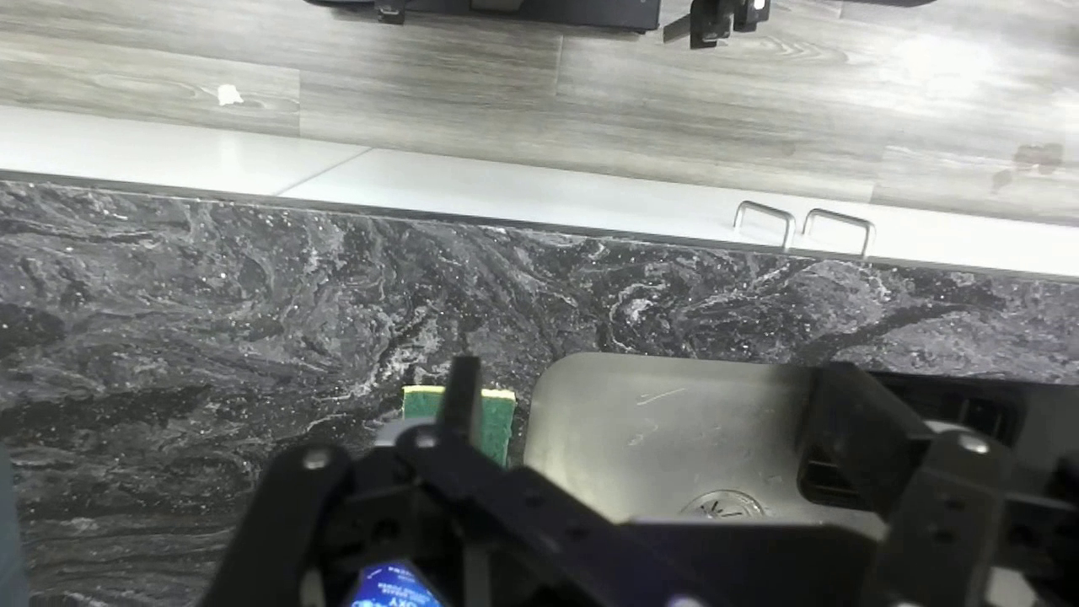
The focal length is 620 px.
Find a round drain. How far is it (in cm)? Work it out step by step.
Location: (725, 504)
Endpoints: (688, 504), (759, 504)
Span in pixels = 759 - 688 = 71 px
True span ≈ 8.7 cm
Distance from the camera = focal length * true span / span in pixels = 620 * 8.7 / 71 = 76.0 cm
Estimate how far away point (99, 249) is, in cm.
39.5
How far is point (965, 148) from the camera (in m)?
1.443
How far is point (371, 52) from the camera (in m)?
1.158
